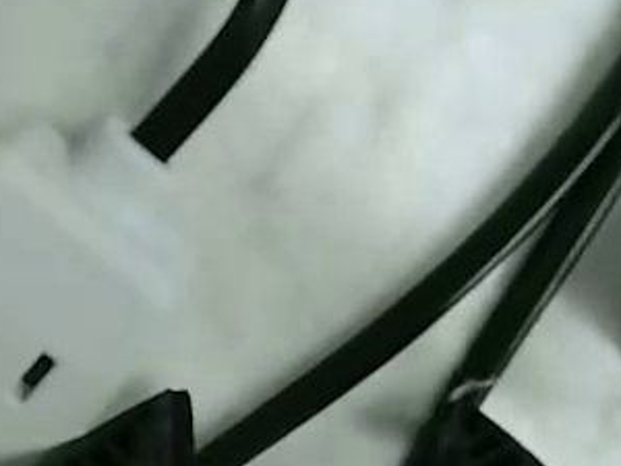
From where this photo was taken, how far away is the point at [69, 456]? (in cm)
~10.6 centimeters
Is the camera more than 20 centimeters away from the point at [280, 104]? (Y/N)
N
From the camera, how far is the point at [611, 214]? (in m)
~0.104 meters
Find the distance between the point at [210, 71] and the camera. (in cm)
~9.6 centimeters
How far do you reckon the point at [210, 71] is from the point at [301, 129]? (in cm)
~1.2 centimeters
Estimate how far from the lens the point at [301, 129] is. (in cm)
~10.1 centimeters
